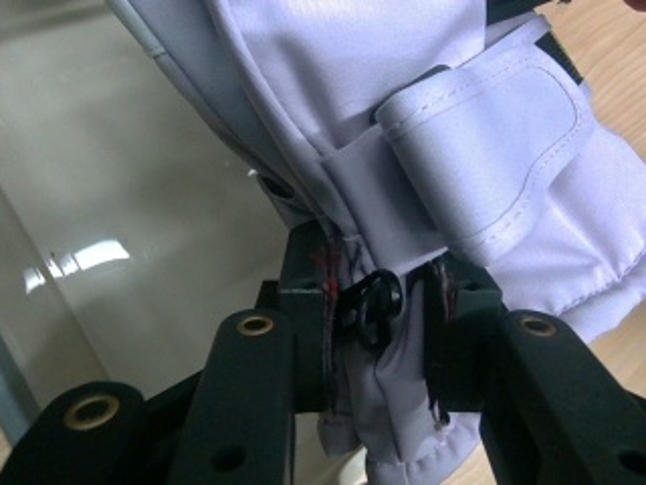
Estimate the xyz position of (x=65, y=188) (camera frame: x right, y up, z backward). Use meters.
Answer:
(-0.111, 0.023, -0.190)

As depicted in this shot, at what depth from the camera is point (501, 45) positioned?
88 mm

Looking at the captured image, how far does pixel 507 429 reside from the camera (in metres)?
0.07

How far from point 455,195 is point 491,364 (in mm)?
30

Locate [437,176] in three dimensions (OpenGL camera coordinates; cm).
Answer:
(2.0, 1.1, -7.6)

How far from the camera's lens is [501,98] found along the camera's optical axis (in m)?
0.09

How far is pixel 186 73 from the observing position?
0.08 metres

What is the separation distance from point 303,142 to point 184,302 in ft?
0.42

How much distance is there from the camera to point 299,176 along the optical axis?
87mm

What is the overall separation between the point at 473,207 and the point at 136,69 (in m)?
0.20

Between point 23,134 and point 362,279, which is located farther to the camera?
point 23,134

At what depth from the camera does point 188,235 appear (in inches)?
7.76

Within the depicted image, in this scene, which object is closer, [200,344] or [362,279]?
[362,279]

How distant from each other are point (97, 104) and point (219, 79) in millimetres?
156

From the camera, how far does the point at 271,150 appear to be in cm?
8.9

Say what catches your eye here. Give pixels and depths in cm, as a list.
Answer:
- small black clip (370, 304): 8.8 cm

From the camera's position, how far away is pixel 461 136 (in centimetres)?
7.6

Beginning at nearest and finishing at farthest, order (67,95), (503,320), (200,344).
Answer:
1. (503,320)
2. (200,344)
3. (67,95)
